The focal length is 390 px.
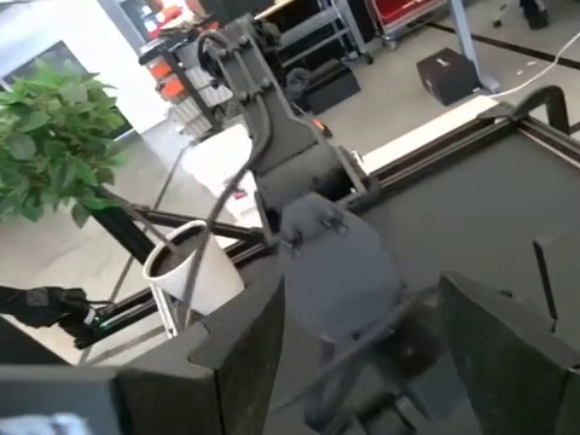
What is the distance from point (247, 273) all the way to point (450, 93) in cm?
238.7

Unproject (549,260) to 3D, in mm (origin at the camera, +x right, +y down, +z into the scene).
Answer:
(317, 52, 449)

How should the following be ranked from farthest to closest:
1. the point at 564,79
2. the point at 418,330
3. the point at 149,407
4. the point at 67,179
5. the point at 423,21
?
1. the point at 423,21
2. the point at 564,79
3. the point at 67,179
4. the point at 418,330
5. the point at 149,407

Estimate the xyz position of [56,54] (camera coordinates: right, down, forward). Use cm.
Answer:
(-253.9, -177.5, 445.6)

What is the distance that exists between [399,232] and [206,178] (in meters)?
2.037

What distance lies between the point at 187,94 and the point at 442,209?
2285mm

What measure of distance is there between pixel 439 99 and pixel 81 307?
258.0cm

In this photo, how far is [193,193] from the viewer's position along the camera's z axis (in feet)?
11.509

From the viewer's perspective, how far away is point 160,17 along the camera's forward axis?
2933 millimetres

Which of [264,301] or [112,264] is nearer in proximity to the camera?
[264,301]

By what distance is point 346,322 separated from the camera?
0.676ft

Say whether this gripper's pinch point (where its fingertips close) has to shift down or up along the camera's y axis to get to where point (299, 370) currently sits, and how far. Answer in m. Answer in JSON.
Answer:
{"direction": "down", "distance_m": 0.188}

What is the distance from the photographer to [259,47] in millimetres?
381

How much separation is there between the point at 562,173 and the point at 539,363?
0.602 metres

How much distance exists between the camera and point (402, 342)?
0.216 m

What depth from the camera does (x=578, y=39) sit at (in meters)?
2.392

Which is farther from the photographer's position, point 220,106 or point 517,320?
point 220,106

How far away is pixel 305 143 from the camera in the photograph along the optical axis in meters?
0.304

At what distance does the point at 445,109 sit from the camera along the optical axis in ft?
8.605

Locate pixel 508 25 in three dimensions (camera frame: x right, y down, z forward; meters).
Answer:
(1.808, -1.591, 3.075)

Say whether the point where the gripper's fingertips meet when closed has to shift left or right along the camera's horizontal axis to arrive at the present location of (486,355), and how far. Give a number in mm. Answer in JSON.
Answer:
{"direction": "right", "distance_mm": 21}

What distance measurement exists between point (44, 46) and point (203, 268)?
4.922 metres

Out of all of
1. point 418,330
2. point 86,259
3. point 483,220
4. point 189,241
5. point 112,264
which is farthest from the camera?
point 86,259

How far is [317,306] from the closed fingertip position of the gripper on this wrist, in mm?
102

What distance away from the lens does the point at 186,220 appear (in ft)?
2.423

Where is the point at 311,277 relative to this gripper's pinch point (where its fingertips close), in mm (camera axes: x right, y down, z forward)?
(-8, 13, 102)

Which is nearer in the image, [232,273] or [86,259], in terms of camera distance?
[232,273]
